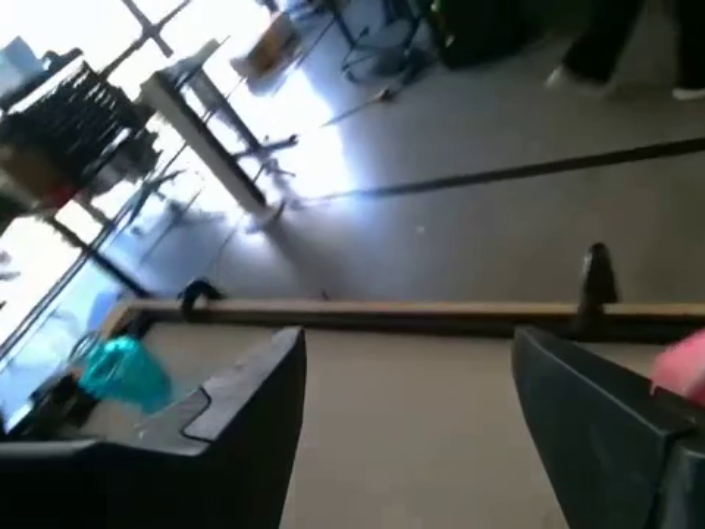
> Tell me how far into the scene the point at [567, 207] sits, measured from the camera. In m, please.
approx. 1.70 metres
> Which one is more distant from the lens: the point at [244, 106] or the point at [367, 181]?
the point at [244, 106]
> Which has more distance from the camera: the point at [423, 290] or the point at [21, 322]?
the point at [21, 322]
